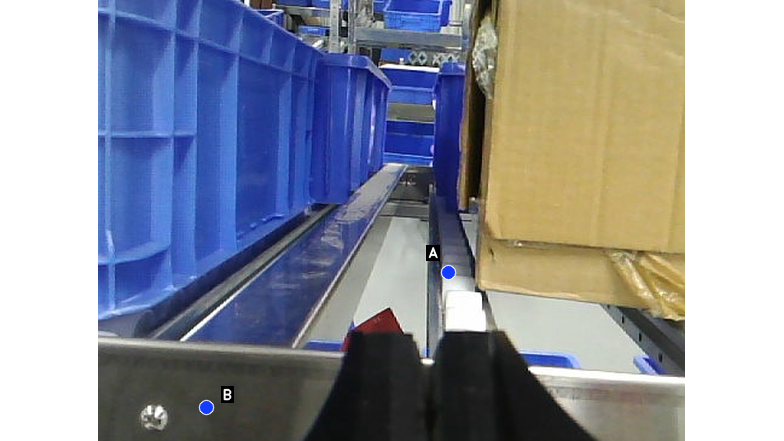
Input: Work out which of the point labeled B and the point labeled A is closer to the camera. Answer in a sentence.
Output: The nearer to the camera, of the point labeled B and the point labeled A, is the point labeled B.
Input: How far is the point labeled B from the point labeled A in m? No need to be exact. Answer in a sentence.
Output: Taking depth into account, the point labeled B and the point labeled A are 0.23 metres apart.
